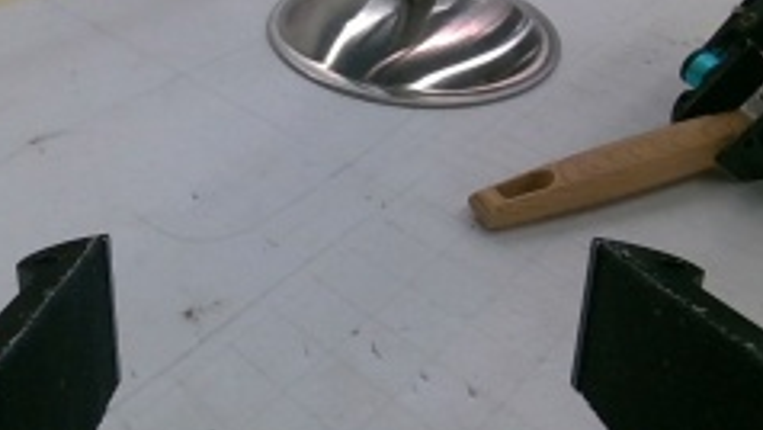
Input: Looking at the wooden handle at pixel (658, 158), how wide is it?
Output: roughly 20 millimetres
